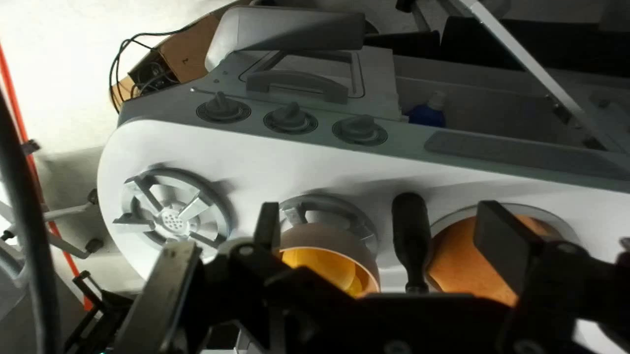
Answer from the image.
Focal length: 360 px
**Depth to the spot at (144, 132), please. Measure in centimeters.**
I'd estimate 37.3cm.

**Please determine how far apart the spot at (558, 65) and the spot at (316, 229) are. Measure in centimeters.**
Best guess: 58.8cm.

**How far away from the viewer does the spot at (221, 53) sit, in centimeters?**
Maybe 58.3cm.

**Please give distance of the spot at (421, 309) from the spot at (221, 53). Measure in centimeters.**
I get 57.3cm.

**Between the spot at (333, 41) and the spot at (144, 132), what's the distance, in centimeters?**
Roughly 29.3cm.

**Does the spot at (316, 229) appear deeper in the image than the spot at (421, 309)?**
Yes

